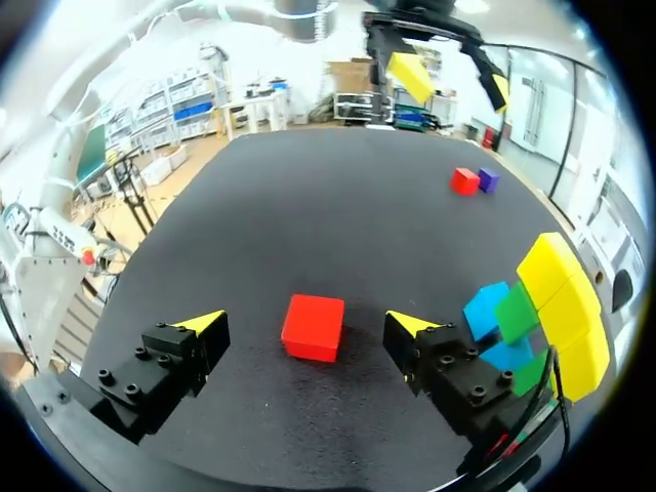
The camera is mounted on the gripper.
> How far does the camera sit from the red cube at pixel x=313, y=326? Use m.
roughly 0.11 m
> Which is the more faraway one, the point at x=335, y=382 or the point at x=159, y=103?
the point at x=159, y=103
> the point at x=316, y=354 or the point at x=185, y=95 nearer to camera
the point at x=316, y=354
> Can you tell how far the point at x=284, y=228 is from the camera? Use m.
roughly 0.21 m
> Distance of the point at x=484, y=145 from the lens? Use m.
roughly 3.05 m
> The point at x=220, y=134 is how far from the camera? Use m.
roughly 3.44 m
